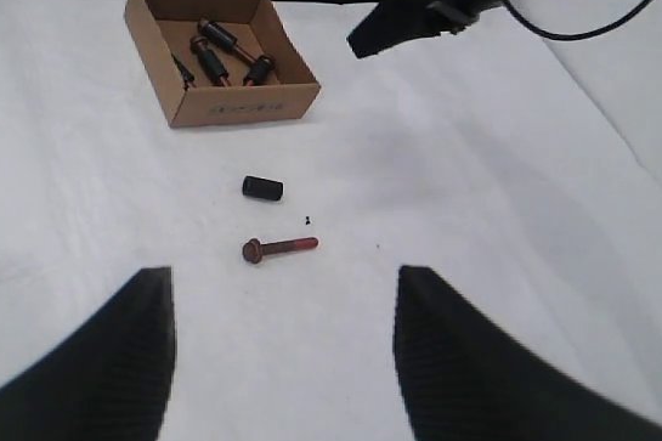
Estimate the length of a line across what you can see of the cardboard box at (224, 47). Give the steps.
True size ≈ 15.6 cm
Edge pixels: (138, 53), (291, 44)
Size in the image = √((291 - 138)² + (53 - 44)²) = 153 px
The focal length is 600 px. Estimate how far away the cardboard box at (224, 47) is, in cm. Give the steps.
Depth = focal length × true size / size in the image = 600 × 15.6 / 153 = 61.2 cm
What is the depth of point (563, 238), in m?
0.67
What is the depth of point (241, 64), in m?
0.63
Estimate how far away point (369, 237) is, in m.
0.56
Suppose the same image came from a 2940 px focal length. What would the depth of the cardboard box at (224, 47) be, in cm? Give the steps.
Depth = focal length × true size / size in the image = 2940 × 15.6 / 153 = 299.8 cm
